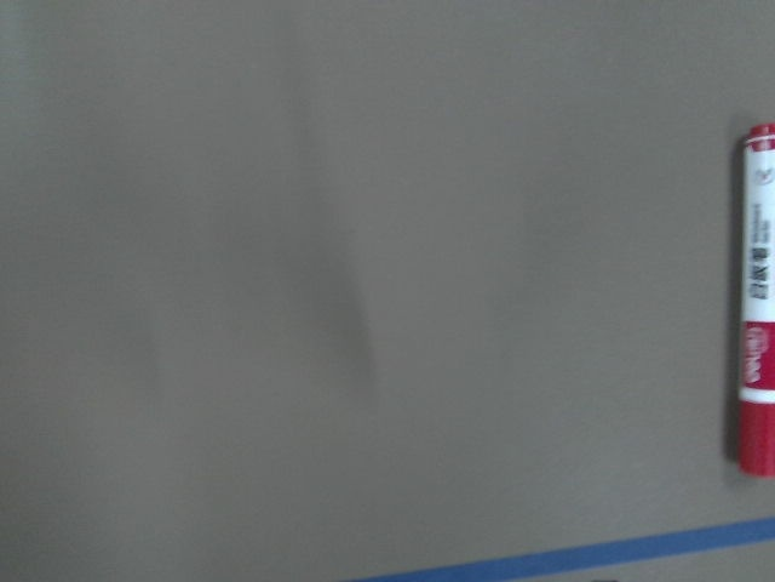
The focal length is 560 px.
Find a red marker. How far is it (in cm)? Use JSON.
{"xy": [757, 393], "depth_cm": 23.7}
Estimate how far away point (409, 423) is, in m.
0.236
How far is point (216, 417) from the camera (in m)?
0.234
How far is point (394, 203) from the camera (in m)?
0.232
